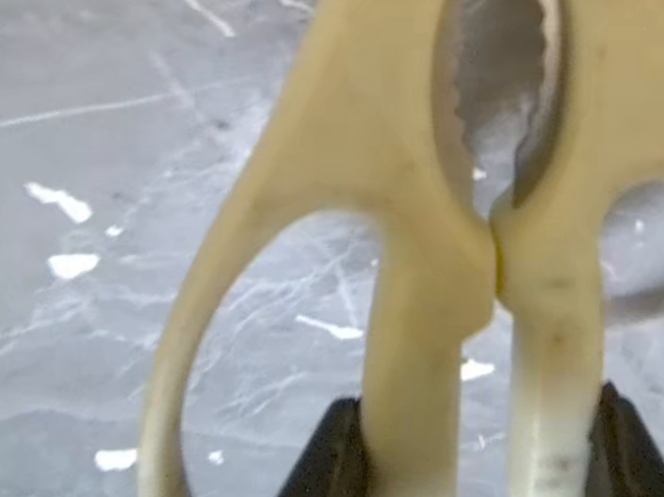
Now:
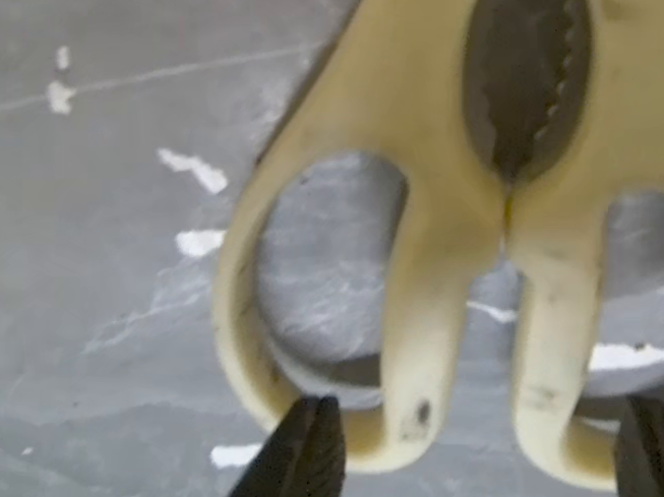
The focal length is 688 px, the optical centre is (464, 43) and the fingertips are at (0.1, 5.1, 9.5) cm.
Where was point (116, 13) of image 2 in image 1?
out of view
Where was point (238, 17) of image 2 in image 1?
[88, 73]
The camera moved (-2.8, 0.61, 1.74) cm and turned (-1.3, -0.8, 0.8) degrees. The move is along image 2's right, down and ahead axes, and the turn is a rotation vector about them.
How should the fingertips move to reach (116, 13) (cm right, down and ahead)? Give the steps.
Match in image 1: out of view, so can't triangulate
Depth ≈ 9.5 cm
Right of the camera = (x - centre x) × depth / focal length = (116 - 464) × 9.5 / 688 = -4.8 cm
Down from the camera = (y - centre y) × depth / focal length = (13 - 43) × 9.5 / 688 = -0.4 cm
Offset = (right, down, depth) - fingertips = (-4.8, -0.4, 9.5) - (0.1, 5.1, 9.5) = (-4.9, -5.5, 0.0) cm
Between the fingers? no
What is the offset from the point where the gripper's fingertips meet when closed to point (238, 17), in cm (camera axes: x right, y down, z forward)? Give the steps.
Match in image 1: (88, 73)
Lens distortion: small
Without the rotation = (88, 73) rotated by (1.3, 0.8, -0.8) degrees = (101, 62)
Disparity in x = 101 - 238 = -137 px
Pixels from centre = 101 - 464 = -363 px
Depth = (focal length × move right - pixels from centre × move ahead) / disparity = (688 × (-2.8) - (-363) × 1.74) / (-137) = (-1926.4 - (-631.62)) / (-137) = -1294.78 / (-137) = 9.5 cm
Right of the camera = (x - centre x) × depth / focal length = (238 - 464) × 9.5 / 688 = -3.1 cm
Down from the camera = (y - centre y) × depth / focal length = (17 - 43) × 9.5 / 688 = -0.4 cm
Offset = (right, down, depth) - fingertips = (-3.1, -0.4, 9.5) - (0.1, 5.1, 9.5) = (-3.2, -5.5, 0.0) cm
Between the fingers? no
